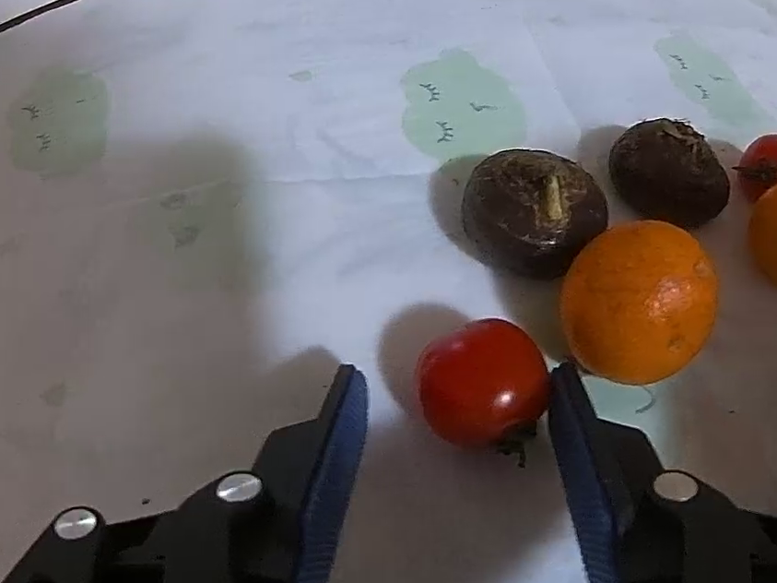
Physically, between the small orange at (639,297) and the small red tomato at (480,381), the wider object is the small orange.
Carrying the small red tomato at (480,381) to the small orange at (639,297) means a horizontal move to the right in the frame.
